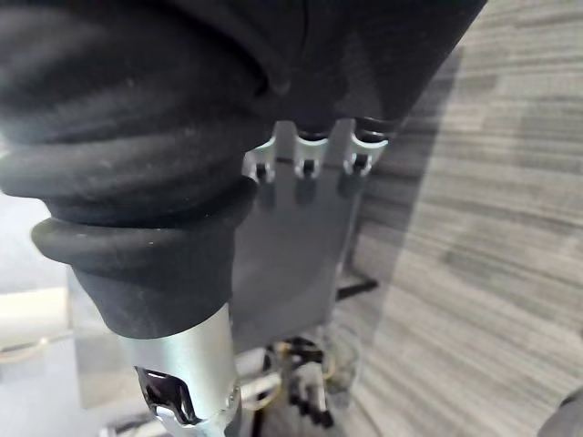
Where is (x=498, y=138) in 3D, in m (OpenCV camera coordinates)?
(0.423, -0.177, 0.542)

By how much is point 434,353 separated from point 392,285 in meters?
0.192

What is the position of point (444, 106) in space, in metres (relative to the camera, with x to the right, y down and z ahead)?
(0.358, -0.274, 0.615)

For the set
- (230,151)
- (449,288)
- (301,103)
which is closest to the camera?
(230,151)

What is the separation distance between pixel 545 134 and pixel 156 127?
2.210 ft

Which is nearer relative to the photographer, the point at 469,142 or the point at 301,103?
the point at 301,103

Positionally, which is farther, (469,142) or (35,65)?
(469,142)

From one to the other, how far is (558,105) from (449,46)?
24.31 inches

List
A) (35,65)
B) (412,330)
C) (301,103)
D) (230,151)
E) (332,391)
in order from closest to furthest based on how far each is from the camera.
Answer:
(35,65), (230,151), (301,103), (412,330), (332,391)

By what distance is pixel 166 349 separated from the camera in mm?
63

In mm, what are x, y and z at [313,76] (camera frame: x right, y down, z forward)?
(7, -38, 68)

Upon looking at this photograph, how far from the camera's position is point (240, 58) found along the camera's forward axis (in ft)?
0.158

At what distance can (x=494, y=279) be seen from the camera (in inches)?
22.71

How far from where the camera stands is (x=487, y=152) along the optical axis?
0.560 meters

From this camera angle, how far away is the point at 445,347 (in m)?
0.674

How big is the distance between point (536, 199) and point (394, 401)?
0.659m

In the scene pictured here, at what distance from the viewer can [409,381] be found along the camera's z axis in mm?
768

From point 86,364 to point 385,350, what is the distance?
74.6cm

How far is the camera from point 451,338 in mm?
661

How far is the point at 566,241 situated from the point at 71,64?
0.688m

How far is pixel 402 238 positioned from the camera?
29.10 inches

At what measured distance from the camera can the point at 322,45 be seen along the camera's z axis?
0.057 m

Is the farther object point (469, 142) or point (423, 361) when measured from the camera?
point (423, 361)
